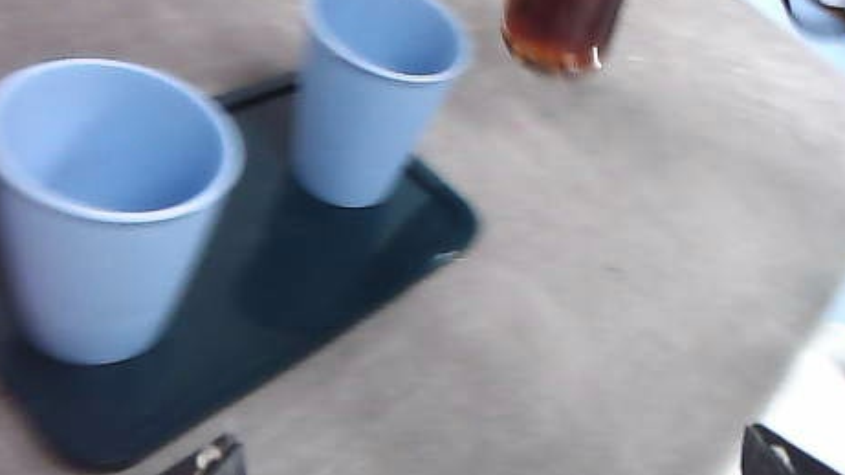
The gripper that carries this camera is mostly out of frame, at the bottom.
<question>What direction, left or right, puts the gripper in line with the tray located at (296, 270)?</question>
<answer>Left.</answer>
<question>Determine the axial distance between the fingertips and the tray located at (296, 270). (Unit: centimetres)</question>
<answer>29.9 centimeters.</answer>
